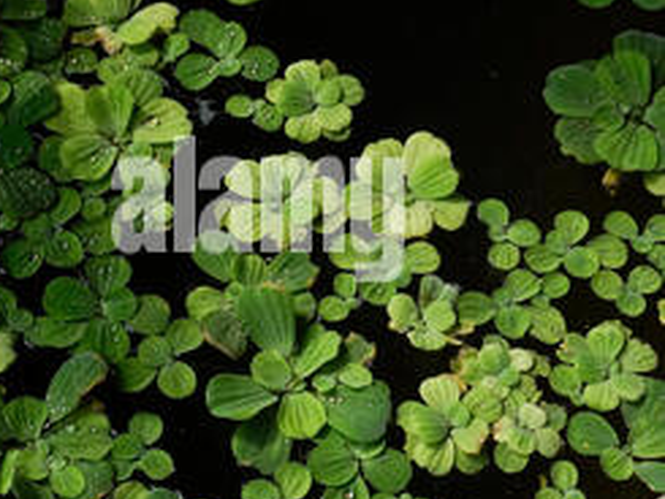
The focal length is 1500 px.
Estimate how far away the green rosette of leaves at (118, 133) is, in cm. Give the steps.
Endpoints: (51, 145), (187, 114)
Real size: about 12.7 cm
Size in the image = sqrt((187 - 51)^2 + (145 - 114)^2) = 139 px
Depth = focal length * real size / size in the image = 1500 * 12.7 / 139 = 137.1 cm
